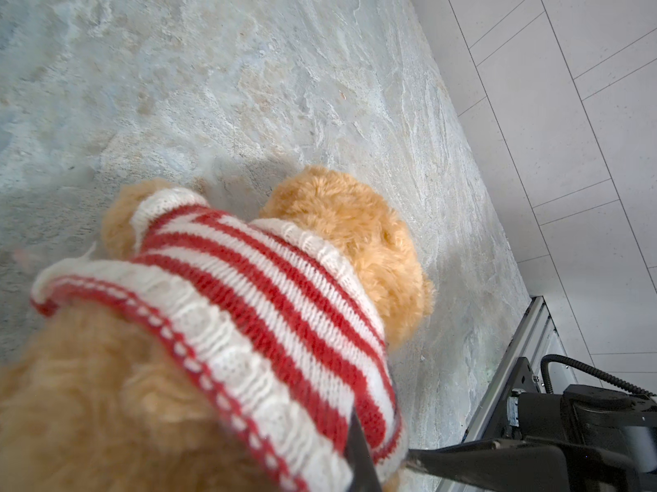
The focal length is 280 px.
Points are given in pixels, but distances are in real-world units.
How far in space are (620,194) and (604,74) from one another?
0.622 ft

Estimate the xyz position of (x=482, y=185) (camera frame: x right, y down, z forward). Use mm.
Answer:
(314, -113, 556)

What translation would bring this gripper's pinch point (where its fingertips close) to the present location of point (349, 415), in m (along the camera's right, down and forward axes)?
(0.004, -0.009, -0.013)

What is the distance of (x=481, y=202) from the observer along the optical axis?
0.524m

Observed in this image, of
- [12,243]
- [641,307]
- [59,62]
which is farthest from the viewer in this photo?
[641,307]

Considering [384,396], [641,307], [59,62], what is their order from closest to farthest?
1. [384,396]
2. [59,62]
3. [641,307]

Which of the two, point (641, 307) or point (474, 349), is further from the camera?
point (641, 307)

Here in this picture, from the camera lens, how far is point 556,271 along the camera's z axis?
1.839 ft

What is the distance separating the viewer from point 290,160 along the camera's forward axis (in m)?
0.264

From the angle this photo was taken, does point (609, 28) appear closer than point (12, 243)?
No

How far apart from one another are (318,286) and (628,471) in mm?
151

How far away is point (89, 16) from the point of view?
19.5 centimetres

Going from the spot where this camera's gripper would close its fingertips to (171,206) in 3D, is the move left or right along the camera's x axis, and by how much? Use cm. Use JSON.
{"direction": "left", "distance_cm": 6.9}

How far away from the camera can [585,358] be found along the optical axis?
22.02 inches

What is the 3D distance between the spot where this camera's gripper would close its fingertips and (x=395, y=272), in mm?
82

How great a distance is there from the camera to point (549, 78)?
0.506 meters

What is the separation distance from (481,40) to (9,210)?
2.380 ft

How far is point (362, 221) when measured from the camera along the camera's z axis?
0.501ft

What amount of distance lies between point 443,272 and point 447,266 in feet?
0.062

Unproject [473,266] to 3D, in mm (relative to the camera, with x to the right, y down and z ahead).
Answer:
(235, 32, 436)

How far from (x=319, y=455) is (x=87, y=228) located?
0.173 meters

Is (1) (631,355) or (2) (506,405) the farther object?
(1) (631,355)

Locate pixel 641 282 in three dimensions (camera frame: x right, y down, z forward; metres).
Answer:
(0.568, 0.062, 0.478)

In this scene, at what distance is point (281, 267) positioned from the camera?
0.098m

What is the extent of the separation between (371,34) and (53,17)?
0.385 m

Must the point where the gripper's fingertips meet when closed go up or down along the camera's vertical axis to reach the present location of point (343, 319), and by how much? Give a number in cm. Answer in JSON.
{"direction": "up", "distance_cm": 3.1}

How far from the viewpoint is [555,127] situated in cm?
51.5
